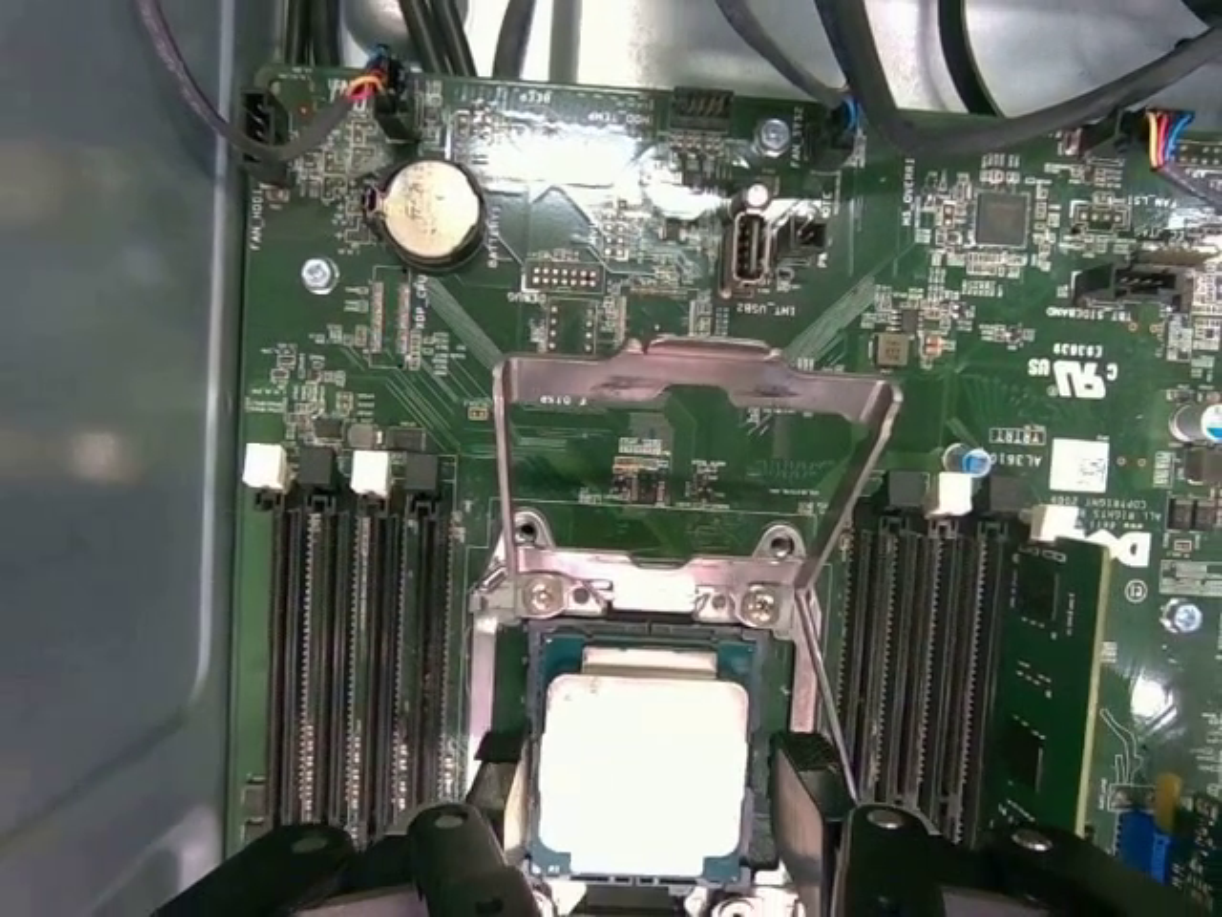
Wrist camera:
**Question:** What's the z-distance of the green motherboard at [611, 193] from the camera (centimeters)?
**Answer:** The depth is 16 cm.

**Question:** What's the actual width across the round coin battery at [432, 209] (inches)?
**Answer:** Around 1 in across.

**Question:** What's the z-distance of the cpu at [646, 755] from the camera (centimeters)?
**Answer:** I'd say 16 cm.

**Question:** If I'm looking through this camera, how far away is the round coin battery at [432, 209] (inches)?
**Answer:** 6 in or so.

